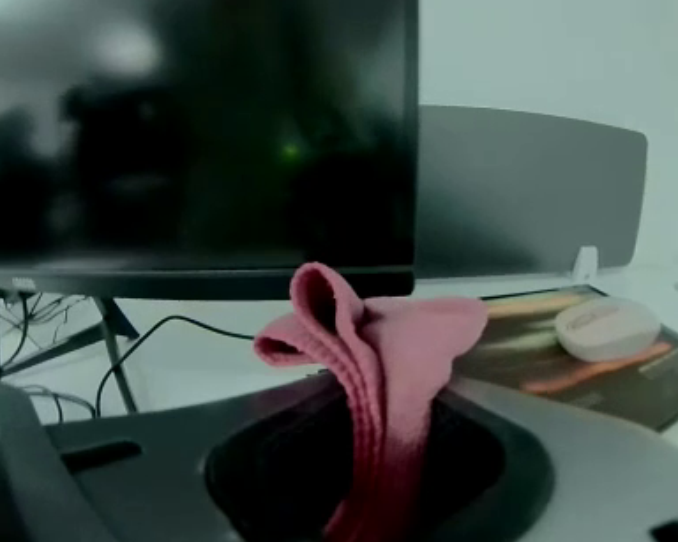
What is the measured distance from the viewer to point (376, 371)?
0.08m

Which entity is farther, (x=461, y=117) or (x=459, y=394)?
(x=461, y=117)

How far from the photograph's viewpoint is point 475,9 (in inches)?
11.01

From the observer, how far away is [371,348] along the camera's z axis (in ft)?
0.29

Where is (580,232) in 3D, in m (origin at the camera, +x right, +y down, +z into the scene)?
(0.412, -0.059, 0.345)

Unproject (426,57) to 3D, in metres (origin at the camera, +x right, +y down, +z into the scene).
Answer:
(0.127, -0.335, 0.326)

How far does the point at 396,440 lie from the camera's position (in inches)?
3.06

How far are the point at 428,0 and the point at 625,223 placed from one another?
21.29 inches

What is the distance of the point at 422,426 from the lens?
7.7 cm

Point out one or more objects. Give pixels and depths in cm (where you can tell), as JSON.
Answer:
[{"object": "monitor", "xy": [202, 62]}, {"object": "pink cloth", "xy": [368, 364], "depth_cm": 8.4}]

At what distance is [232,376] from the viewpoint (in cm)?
30.8

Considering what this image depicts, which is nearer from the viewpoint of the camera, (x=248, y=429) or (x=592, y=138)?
(x=248, y=429)

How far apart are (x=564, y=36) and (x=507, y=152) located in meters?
0.29

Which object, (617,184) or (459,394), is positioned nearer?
(459,394)

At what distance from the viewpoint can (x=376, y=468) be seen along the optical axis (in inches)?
3.11

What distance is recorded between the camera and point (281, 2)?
100mm

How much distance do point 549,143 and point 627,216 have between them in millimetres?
235

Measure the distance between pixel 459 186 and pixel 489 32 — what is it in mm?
280
